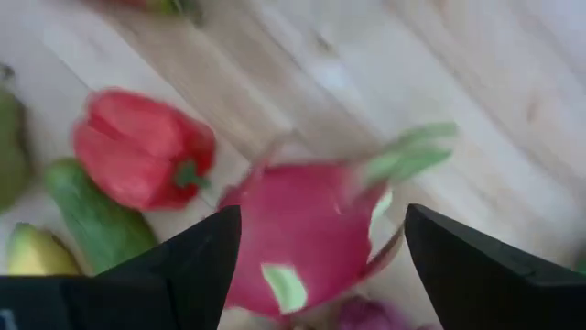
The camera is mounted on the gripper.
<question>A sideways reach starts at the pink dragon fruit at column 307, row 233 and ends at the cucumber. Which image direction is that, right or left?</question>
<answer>left</answer>
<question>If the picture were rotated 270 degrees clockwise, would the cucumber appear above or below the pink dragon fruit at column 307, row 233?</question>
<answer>below</answer>
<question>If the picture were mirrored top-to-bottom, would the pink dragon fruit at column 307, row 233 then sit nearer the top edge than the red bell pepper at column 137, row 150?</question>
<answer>yes</answer>
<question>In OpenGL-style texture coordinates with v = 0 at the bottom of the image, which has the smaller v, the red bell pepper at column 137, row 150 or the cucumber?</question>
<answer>the cucumber</answer>
